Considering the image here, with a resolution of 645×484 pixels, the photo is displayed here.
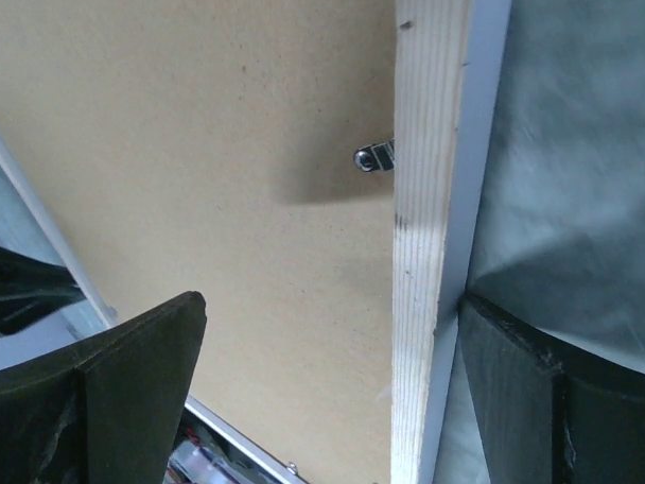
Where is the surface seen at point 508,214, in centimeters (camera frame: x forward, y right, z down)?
(12.0, 5.0, -0.7)

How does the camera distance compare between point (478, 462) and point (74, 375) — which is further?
point (478, 462)

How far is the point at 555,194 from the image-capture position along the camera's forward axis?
109 millimetres

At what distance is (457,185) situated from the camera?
0.371 ft

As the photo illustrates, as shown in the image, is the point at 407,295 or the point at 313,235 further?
the point at 313,235

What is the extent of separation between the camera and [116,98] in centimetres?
20.9

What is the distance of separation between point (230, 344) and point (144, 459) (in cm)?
19.8

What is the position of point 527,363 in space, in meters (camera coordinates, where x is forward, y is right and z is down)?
(0.089, 0.041, 0.024)

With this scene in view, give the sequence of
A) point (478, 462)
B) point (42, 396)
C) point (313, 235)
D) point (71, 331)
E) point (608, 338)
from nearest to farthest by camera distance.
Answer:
point (42, 396), point (608, 338), point (313, 235), point (478, 462), point (71, 331)

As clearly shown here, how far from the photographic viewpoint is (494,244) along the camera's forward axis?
0.422 feet

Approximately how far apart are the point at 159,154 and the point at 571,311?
180mm

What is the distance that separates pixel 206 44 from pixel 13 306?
1.216 ft

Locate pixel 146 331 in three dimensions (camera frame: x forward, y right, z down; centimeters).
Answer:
(11.0, -4.1, 2.1)

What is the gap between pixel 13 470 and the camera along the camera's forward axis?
0.221ft

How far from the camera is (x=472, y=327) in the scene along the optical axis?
129 mm

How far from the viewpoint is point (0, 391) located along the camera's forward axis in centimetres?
7.2

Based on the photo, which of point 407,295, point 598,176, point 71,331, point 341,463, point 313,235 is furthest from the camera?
point 71,331

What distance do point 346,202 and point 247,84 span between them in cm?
5.0

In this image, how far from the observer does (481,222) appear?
12.7 centimetres

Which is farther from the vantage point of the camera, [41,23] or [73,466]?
[41,23]

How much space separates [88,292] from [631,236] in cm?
42.1

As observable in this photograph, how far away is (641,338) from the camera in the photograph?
11.6cm

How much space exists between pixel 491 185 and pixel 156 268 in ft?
0.796
